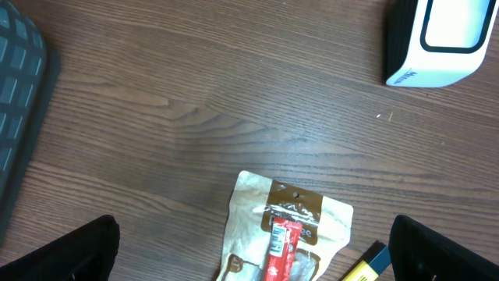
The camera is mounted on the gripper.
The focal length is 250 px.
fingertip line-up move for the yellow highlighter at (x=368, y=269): 14.6 centimeters right and 20.9 centimeters down
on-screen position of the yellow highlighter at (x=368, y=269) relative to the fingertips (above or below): below
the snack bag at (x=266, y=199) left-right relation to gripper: right
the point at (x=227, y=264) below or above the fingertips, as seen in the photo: below
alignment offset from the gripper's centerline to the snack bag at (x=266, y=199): 1.9 centimeters right and 13.2 centimeters down
